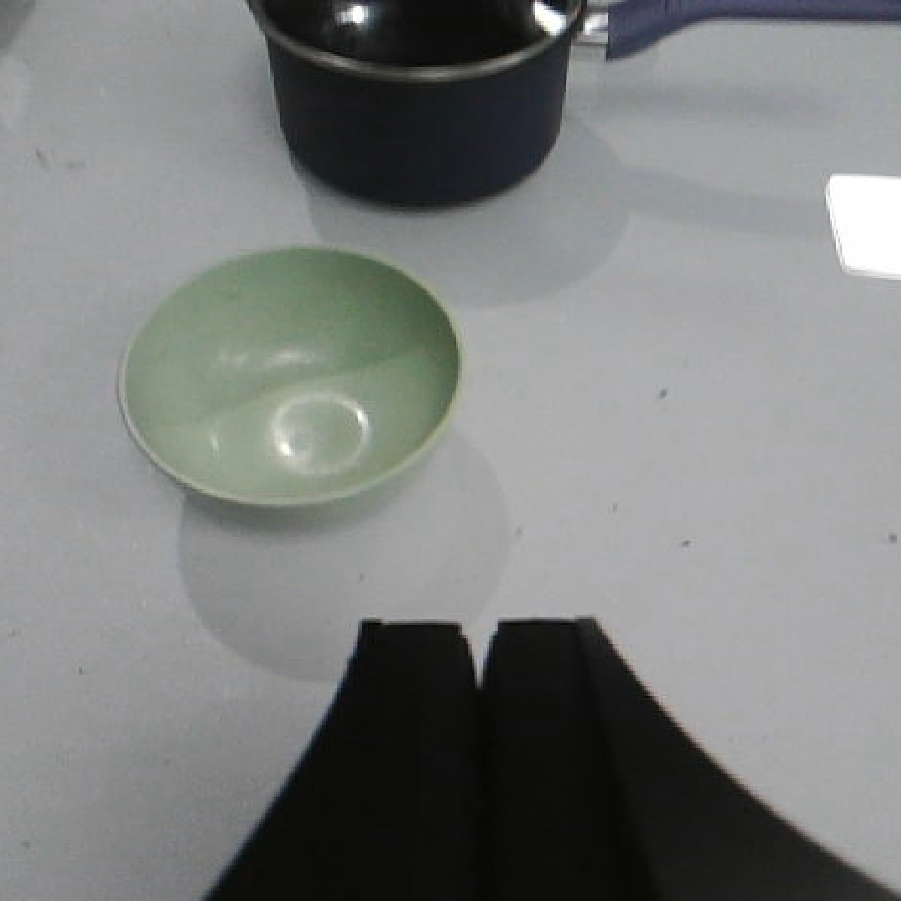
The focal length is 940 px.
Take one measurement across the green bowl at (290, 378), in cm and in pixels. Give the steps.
True size ≈ 13.6 cm
Edge pixels: (119, 377), (459, 377)
Size in the image = 459 − 119 = 340 px
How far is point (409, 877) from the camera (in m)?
0.073
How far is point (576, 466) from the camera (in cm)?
41.9
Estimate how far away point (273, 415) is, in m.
0.432
